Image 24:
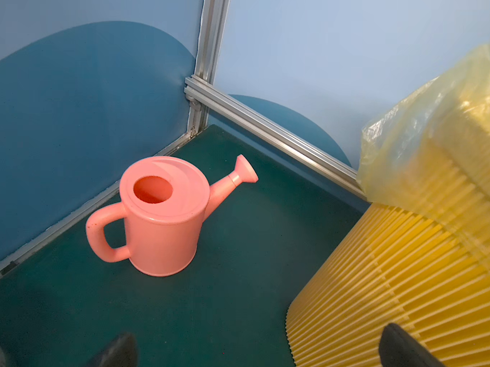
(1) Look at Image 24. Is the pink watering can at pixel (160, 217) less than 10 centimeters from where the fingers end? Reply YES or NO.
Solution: NO
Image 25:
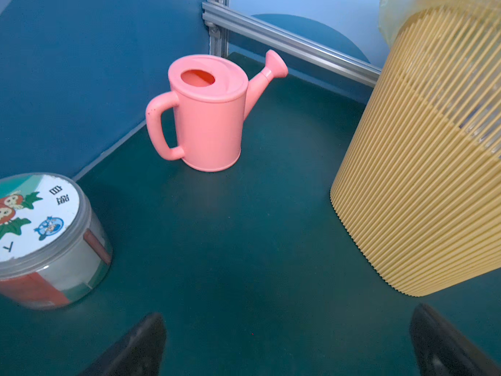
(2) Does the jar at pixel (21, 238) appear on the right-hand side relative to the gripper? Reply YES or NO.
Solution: NO
